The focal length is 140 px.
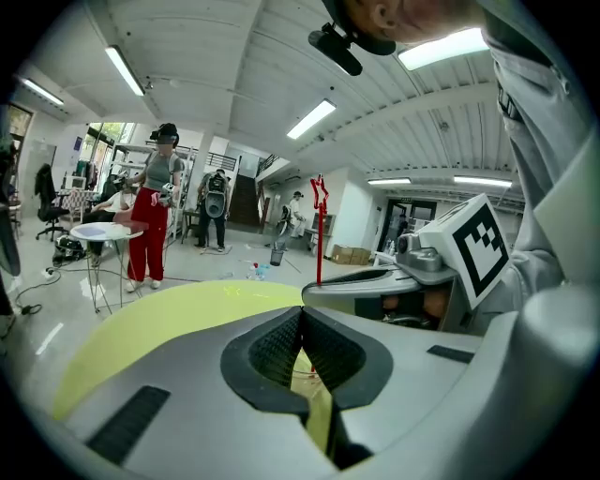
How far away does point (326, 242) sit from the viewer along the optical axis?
430.0 cm

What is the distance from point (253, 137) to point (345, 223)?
3.659 m

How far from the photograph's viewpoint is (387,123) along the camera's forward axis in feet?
5.997

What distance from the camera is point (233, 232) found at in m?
3.736

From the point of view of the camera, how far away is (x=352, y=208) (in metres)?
4.243

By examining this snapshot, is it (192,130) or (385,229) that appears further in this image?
(385,229)

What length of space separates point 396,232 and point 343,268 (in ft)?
9.916

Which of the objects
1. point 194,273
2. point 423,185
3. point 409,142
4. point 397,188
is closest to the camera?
point 194,273

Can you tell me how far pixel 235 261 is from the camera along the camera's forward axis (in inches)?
96.36

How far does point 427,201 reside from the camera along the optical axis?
3.984 metres

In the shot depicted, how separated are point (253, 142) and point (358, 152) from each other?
9.135 feet

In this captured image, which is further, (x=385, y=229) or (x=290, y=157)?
(x=385, y=229)

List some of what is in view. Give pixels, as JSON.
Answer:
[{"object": "red stick", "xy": [321, 233]}]

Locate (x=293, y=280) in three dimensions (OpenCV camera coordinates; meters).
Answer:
(-0.103, 0.709, 2.302)

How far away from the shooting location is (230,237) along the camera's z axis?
3700mm

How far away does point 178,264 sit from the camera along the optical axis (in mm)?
1703

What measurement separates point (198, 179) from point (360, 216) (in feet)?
15.910

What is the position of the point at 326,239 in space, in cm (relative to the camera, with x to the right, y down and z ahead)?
(81.3, 4.0, 429.0)
